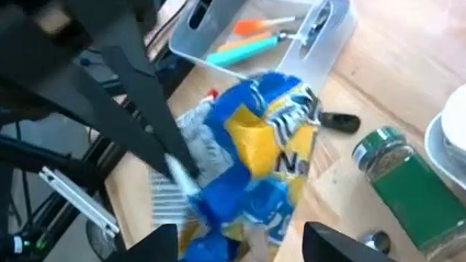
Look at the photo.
Width-wise, the green spice jar at pixel (433, 217) comes in at 39 millimeters.
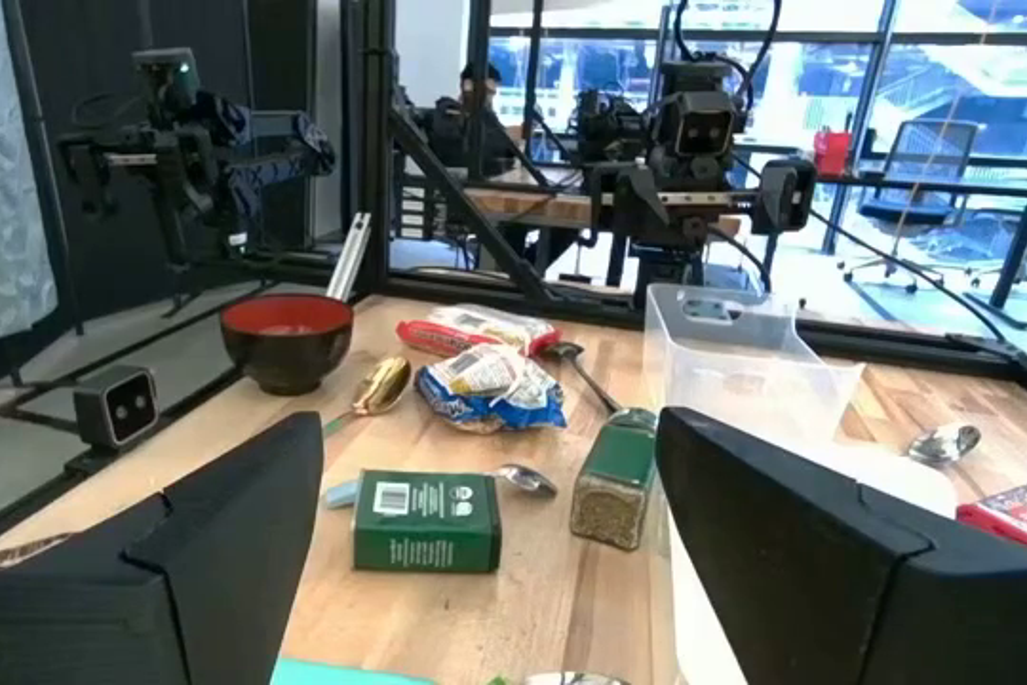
Width-wise, the green box at pixel (425, 524) comes in at 79 millimeters.
